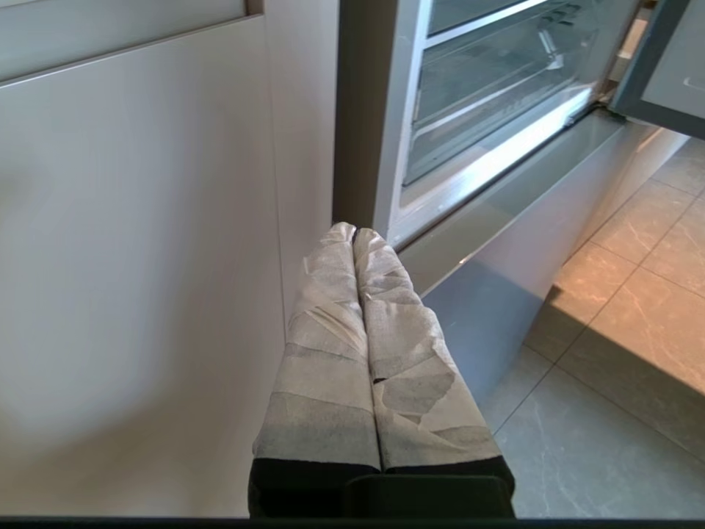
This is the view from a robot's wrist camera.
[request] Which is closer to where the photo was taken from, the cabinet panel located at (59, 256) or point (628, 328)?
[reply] cabinet panel located at (59, 256)
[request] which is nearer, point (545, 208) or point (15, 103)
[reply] point (15, 103)
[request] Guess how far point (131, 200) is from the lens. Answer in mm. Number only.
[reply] 286
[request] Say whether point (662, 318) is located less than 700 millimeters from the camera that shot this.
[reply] no
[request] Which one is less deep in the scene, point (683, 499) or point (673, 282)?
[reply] point (683, 499)
